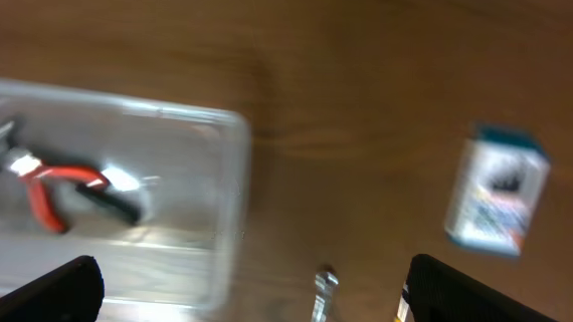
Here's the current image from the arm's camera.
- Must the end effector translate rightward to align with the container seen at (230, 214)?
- No
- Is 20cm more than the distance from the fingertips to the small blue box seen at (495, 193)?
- No
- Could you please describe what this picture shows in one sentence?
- A blurry view past two black gripper fingertips shows a brown surface with a greyish tray holding a red-handled tool on the left, a small white and blue-green box on the right, and a shiny metallic object near the bottom edge.
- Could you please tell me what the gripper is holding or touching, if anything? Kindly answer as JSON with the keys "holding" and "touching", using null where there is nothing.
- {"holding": null, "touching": null}
